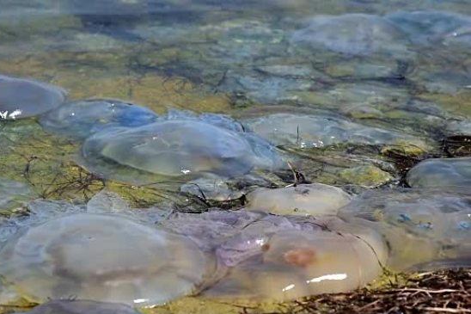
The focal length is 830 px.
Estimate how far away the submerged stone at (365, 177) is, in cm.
395.5
